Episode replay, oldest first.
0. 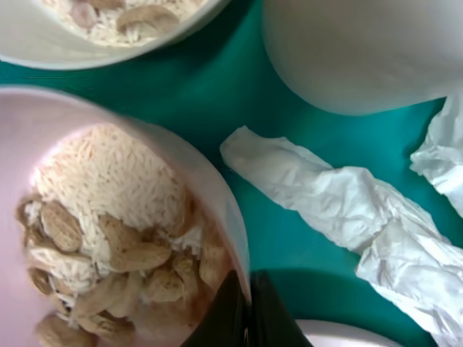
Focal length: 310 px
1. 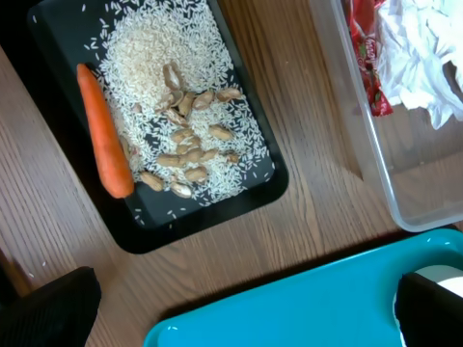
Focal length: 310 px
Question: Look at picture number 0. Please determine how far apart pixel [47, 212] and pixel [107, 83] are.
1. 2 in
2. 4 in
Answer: 1

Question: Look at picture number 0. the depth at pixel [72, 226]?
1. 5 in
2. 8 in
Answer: 1

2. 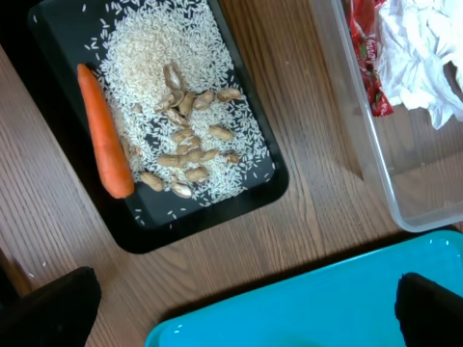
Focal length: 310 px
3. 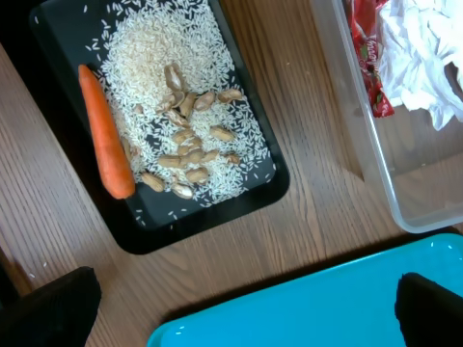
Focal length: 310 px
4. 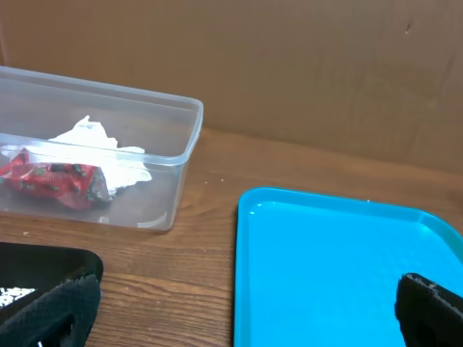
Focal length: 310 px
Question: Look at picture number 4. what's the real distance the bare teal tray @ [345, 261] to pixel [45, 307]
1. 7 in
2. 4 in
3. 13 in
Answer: 3

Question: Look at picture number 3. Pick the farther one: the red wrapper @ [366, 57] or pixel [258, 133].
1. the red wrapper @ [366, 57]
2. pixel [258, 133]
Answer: 2

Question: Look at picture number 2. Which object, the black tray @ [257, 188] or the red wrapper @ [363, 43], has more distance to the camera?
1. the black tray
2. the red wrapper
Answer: 1

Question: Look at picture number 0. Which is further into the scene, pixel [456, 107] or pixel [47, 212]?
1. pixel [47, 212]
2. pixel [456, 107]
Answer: 1

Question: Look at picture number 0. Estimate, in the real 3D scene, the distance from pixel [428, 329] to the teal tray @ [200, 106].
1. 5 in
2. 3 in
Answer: 1

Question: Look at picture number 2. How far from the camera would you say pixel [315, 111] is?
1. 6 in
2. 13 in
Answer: 2

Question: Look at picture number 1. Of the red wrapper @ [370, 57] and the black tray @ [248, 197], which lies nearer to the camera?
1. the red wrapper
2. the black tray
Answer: 1

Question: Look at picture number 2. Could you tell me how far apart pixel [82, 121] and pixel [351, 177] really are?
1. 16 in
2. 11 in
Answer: 2

